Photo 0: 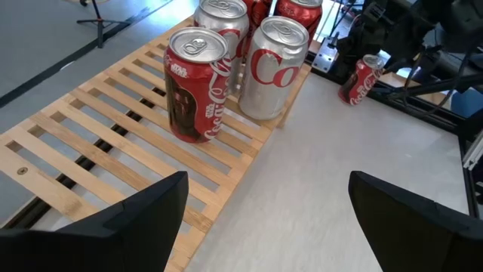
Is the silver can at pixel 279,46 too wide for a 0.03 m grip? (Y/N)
Y.
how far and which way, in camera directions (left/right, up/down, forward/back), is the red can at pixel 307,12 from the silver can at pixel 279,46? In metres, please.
right: 0.044, up: 0.066 and forward: 0.058
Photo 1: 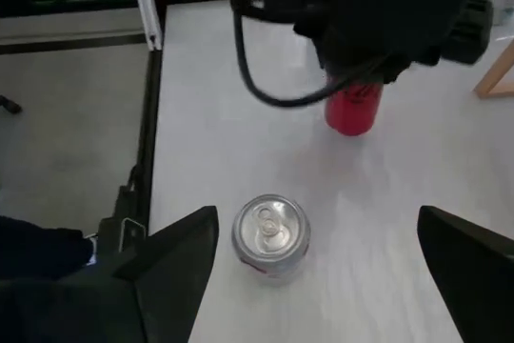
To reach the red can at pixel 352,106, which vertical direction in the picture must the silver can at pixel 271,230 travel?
up
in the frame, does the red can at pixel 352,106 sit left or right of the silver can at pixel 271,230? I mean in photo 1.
right
